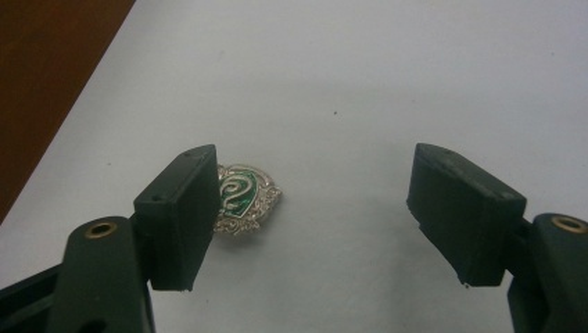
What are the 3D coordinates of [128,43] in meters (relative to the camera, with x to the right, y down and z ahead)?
(-0.101, -0.075, 0.183)

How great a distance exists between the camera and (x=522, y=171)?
0.122 meters

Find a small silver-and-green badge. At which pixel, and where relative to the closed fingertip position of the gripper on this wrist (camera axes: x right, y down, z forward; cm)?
[243, 199], offset (-2.8, 0.6, 0.5)

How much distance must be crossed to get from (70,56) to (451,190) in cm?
19.0

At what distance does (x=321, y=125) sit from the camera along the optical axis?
14.2cm

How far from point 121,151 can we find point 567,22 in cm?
23.8

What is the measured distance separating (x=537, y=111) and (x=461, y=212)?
0.096 m

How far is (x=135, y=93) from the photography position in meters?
0.163

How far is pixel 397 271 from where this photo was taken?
0.109m

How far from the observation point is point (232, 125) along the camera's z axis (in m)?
0.147

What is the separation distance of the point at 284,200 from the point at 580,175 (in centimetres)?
11.8

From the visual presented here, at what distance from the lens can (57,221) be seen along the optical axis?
0.132 meters

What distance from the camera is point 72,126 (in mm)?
156

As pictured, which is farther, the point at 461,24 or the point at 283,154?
the point at 461,24

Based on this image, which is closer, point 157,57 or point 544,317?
point 544,317

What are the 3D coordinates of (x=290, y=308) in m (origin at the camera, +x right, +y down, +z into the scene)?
(-0.001, 0.050, 0.106)

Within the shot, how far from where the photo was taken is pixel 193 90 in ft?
0.524

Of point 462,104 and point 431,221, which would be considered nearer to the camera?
point 431,221
